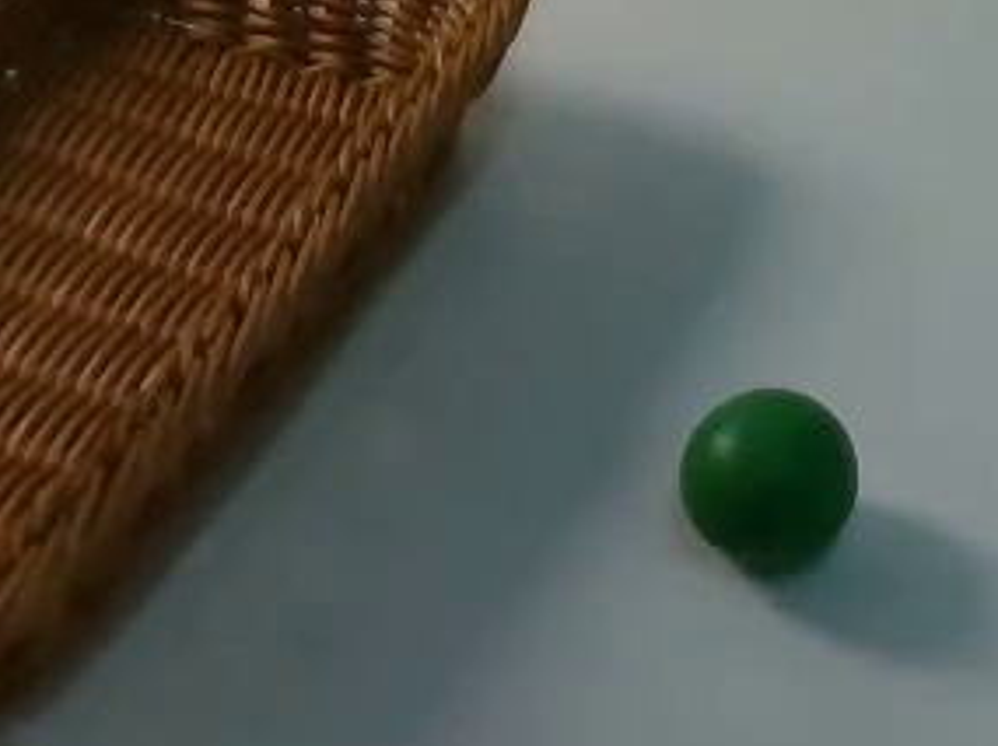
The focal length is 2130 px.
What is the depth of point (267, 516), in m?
0.543
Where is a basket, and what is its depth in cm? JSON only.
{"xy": [47, 138], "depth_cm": 63.3}
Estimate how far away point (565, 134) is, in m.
0.658
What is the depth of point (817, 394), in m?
0.583
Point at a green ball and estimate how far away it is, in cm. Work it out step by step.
Position in the image: (768, 464)
Edges: (708, 415), (832, 539)
Size in the image = √((832 − 708)² + (539 − 415)²) = 175 px
Actual size ≈ 4.3 cm
Distance from the camera = focal length × actual size / size in the image = 2130 × 4.3 / 175 = 52.3 cm
